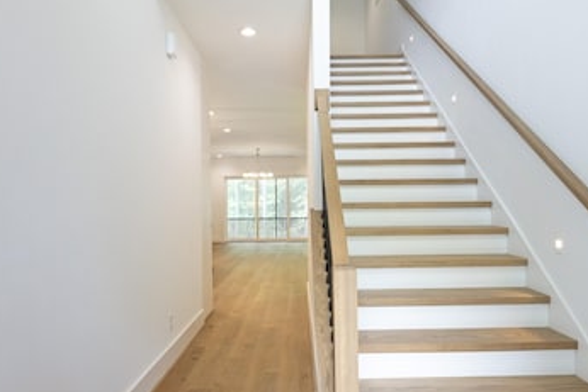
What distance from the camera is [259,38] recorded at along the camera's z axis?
13.5ft

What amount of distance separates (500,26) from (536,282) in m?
1.76

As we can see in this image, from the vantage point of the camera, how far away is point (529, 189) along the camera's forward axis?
103 inches

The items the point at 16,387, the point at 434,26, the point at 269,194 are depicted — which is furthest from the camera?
the point at 269,194

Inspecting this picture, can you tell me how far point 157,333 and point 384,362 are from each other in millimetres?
1654

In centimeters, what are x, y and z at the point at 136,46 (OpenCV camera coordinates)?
(-97, -92, 278)

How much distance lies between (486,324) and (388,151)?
1858mm

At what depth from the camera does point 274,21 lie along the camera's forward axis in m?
3.73

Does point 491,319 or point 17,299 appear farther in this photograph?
point 491,319

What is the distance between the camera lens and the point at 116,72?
97.3 inches

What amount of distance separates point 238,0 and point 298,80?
2166 mm

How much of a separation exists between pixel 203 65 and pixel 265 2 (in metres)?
1.58

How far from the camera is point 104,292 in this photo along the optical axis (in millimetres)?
2280

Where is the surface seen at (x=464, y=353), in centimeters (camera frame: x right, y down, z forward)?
(82, 76, 213)

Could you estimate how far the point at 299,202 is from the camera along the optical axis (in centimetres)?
1390

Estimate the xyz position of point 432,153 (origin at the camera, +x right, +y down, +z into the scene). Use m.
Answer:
(1.21, -0.37, 3.87)

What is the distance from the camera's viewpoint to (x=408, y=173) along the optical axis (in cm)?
360

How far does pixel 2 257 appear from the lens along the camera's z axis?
58.3 inches

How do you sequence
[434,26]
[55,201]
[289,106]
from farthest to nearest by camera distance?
[289,106], [434,26], [55,201]

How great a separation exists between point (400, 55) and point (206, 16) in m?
3.19

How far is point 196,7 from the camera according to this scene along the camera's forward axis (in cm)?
349

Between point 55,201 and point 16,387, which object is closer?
point 16,387
